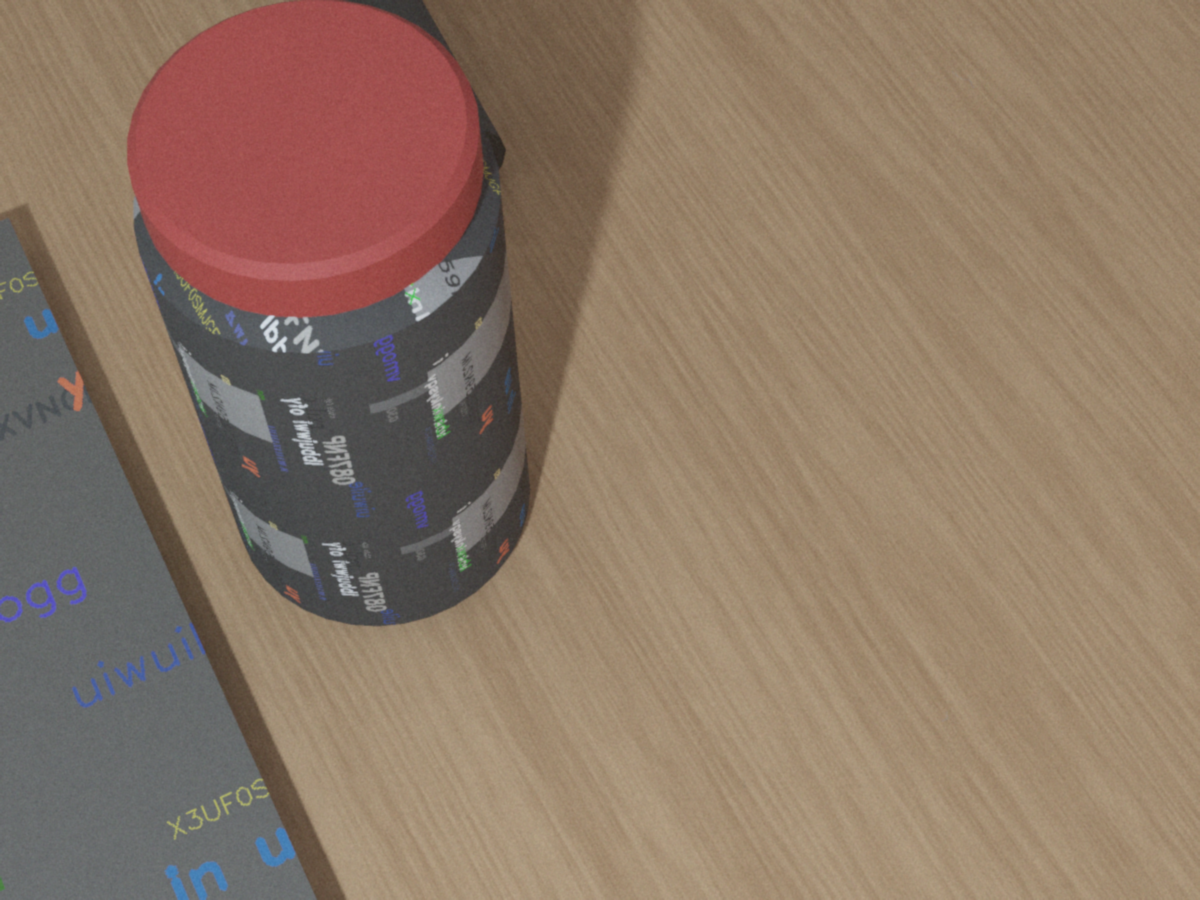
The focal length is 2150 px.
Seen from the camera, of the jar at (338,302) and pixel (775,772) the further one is pixel (775,772).
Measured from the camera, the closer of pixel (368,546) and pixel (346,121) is pixel (346,121).
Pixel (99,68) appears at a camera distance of 54.9 centimeters.
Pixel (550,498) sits 48.5 centimeters from the camera.
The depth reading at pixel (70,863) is 43.0 centimeters.
